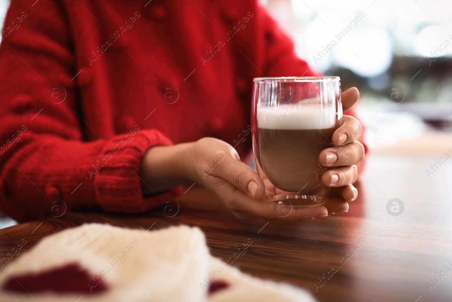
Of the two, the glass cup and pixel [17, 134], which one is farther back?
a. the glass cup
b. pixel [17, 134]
b
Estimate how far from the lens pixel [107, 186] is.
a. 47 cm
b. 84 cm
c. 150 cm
a
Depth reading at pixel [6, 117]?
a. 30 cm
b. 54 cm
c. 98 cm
b
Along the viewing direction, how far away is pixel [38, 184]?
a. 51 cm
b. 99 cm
a
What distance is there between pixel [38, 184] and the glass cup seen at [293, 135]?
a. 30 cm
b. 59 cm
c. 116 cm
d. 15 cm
a
